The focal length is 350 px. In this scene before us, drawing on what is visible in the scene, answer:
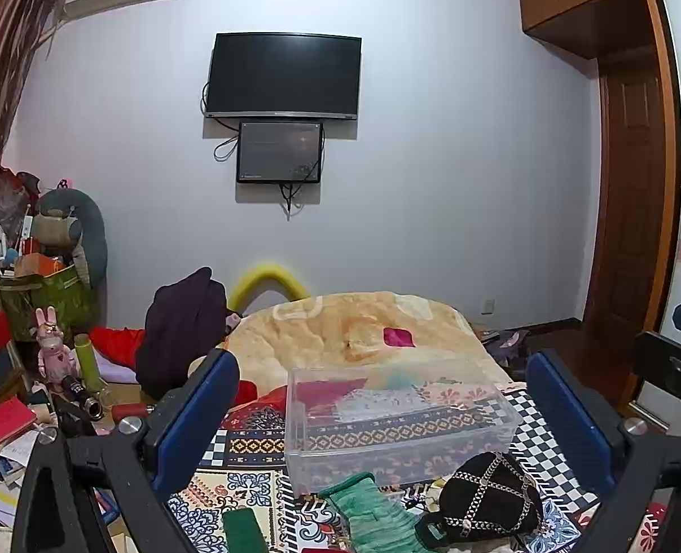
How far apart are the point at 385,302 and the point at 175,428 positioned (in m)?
0.97

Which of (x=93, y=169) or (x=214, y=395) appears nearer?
(x=214, y=395)

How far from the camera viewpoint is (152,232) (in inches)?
61.82

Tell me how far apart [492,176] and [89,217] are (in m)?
2.19

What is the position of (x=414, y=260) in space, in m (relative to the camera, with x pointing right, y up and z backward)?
(0.397, 0.087, -1.837)

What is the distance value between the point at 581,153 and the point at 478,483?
2.44 metres

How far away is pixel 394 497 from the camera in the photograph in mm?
319

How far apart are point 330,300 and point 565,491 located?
0.82 m

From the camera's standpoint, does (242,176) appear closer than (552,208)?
Yes

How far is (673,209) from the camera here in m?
0.85

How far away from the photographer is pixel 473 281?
1.94m

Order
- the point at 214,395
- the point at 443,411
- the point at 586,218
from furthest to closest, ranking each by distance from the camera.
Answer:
the point at 586,218 → the point at 443,411 → the point at 214,395

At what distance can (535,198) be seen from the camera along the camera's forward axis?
1.87m

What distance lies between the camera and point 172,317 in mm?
933

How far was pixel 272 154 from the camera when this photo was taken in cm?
150.9

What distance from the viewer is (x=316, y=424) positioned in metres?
0.44

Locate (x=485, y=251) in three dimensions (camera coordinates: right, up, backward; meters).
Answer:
(0.844, 0.143, -1.900)

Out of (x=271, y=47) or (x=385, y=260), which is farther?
(x=385, y=260)

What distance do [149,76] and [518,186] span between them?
2.17m

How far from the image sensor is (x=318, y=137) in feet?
4.99

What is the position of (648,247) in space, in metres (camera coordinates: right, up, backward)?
(1.846, 0.140, -1.477)

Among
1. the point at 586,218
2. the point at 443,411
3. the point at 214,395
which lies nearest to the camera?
the point at 214,395

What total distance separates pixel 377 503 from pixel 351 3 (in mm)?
2005
